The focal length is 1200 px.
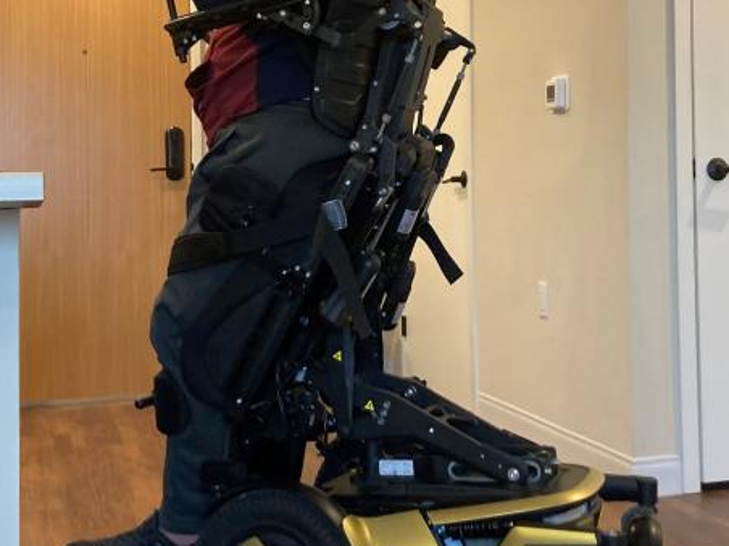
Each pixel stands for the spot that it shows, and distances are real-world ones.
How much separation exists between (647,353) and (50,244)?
2776mm

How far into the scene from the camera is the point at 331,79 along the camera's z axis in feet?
6.72

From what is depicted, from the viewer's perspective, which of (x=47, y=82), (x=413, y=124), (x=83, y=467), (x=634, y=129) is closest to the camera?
(x=413, y=124)

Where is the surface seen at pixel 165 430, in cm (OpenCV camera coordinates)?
(-36, 28, 223)

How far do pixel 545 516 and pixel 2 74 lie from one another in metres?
3.67

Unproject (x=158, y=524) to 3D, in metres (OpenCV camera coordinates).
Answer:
(-0.38, 0.46, 2.30)

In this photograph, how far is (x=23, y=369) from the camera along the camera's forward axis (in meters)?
5.12

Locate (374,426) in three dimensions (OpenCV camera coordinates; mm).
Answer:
(20, 260, 2094)

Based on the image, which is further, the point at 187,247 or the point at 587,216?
the point at 587,216

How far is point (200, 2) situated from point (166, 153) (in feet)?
10.0

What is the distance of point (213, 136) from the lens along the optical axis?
227 centimetres

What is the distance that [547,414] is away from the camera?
3787 mm

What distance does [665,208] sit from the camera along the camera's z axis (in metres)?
3.27

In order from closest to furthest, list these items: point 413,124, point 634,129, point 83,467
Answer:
point 413,124 → point 634,129 → point 83,467

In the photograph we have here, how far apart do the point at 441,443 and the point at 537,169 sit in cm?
189

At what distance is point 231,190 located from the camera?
6.89ft

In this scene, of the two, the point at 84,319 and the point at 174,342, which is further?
the point at 84,319

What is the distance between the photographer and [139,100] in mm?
5159

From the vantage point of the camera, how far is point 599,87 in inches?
133

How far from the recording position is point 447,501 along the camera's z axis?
2.09m

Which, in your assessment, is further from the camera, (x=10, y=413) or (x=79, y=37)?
(x=79, y=37)

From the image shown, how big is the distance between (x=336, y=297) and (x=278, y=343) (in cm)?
13

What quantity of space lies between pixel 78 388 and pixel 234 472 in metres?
3.12
